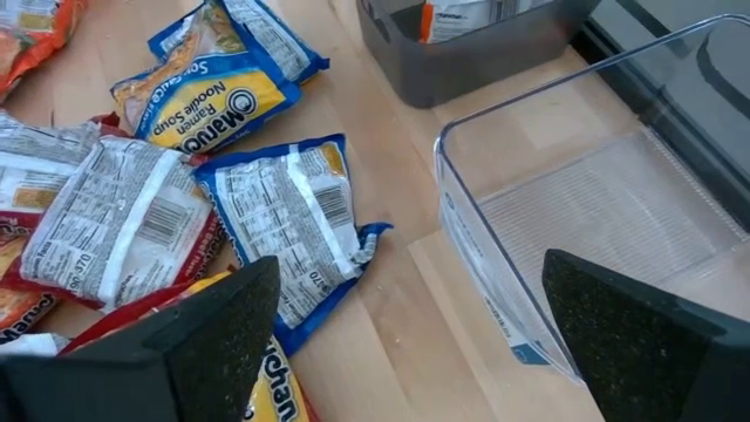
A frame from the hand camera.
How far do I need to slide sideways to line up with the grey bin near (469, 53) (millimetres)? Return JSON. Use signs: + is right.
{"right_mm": 66}

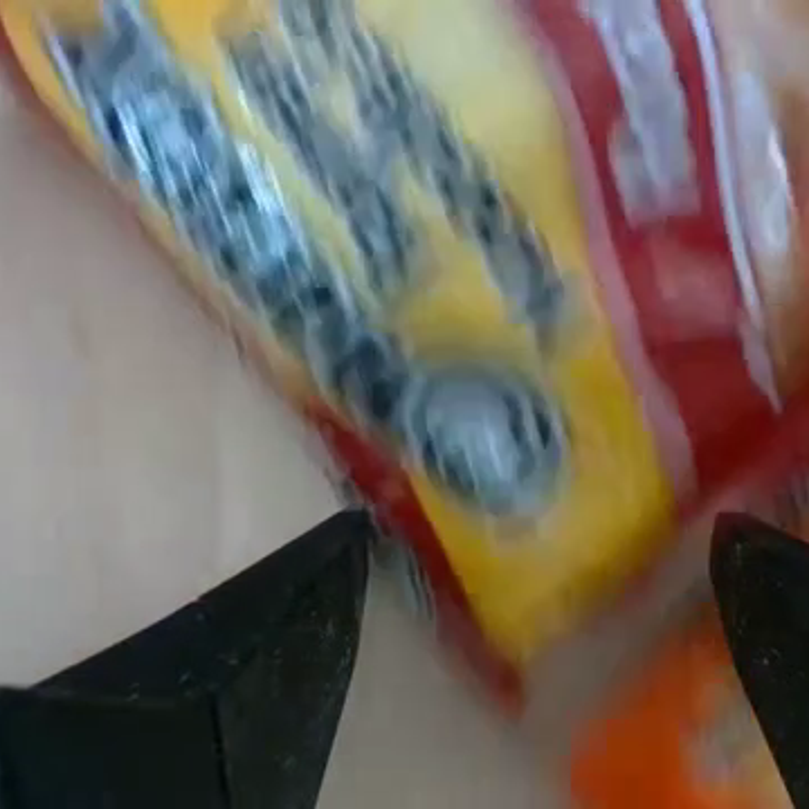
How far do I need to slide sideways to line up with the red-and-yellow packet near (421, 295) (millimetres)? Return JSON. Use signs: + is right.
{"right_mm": -16}

